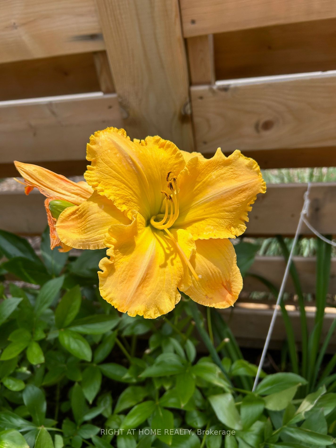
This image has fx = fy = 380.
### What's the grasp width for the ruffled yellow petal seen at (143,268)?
Roughly 2.2 inches

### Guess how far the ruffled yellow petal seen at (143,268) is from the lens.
Roughly 9.7 inches

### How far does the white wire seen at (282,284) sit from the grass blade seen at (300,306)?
Roughly 3.7 inches

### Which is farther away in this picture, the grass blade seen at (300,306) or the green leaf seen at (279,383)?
The grass blade

